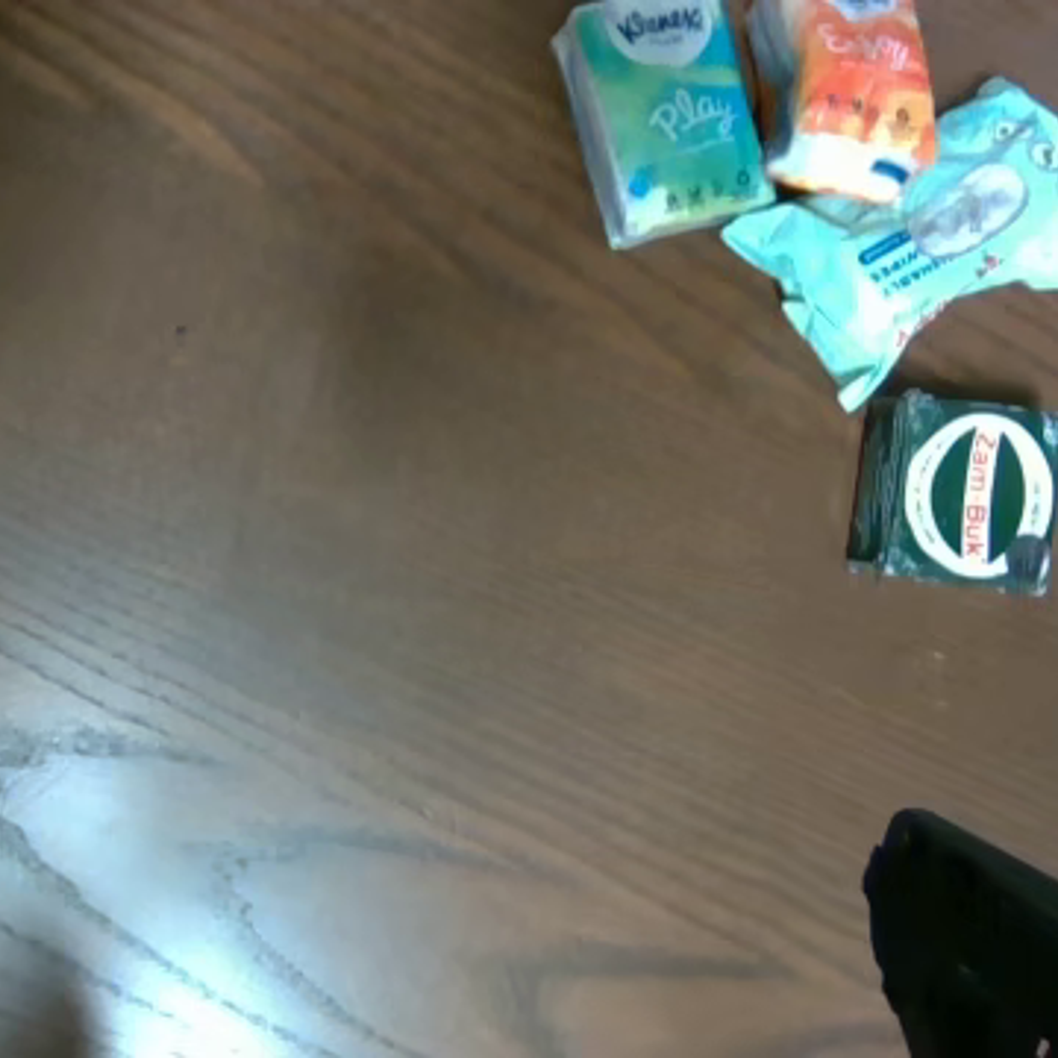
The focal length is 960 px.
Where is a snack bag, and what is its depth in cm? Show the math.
Pixel: (841, 60)
Edge pixels: (762, 101), (933, 101)
Size in the image = 933 - 762 = 171 px
Real size: about 5.0 cm
Distance from the camera = focal length * real size / size in the image = 960 * 5.0 / 171 = 28.1 cm
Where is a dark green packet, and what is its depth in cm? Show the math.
Pixel: (965, 456)
Edge pixels: (860, 477), (1055, 505)
Size in the image = sqrt((1055 - 860)^2 + (505 - 477)^2) = 197 px
Real size: about 6.5 cm
Distance from the camera = focal length * real size / size in the image = 960 * 6.5 / 197 = 31.7 cm
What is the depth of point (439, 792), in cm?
32.8
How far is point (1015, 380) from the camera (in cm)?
34.8
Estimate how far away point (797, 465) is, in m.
0.339
